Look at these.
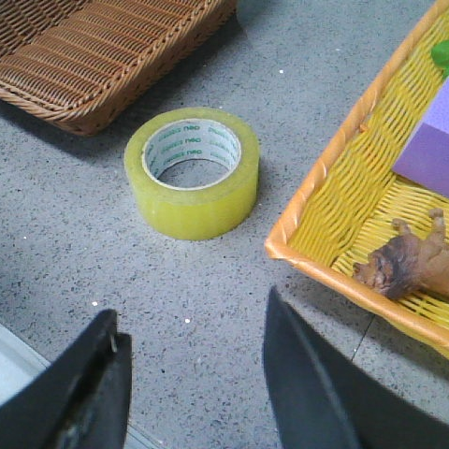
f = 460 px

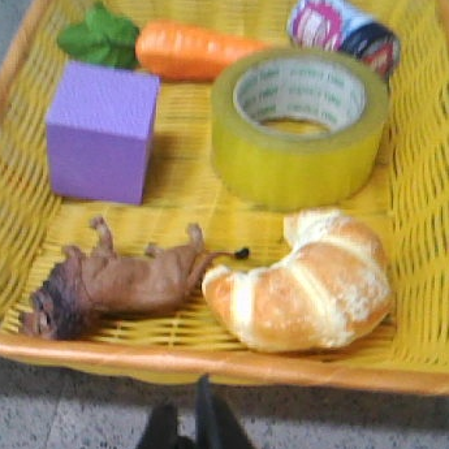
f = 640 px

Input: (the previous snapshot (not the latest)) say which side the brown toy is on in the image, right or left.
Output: right
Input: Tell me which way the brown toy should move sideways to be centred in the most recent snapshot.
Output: right
